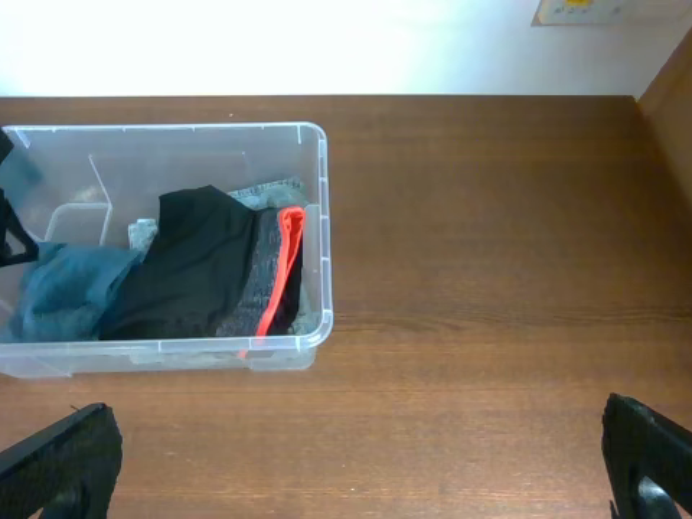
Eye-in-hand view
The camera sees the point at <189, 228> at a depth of 55.1cm.
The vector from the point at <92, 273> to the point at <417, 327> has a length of 37.6cm.
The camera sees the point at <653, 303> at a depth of 60.5cm.
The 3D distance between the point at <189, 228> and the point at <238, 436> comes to 24.2cm.
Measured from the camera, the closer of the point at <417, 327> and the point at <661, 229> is the point at <417, 327>.
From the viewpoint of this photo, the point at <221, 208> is 56.8cm away.
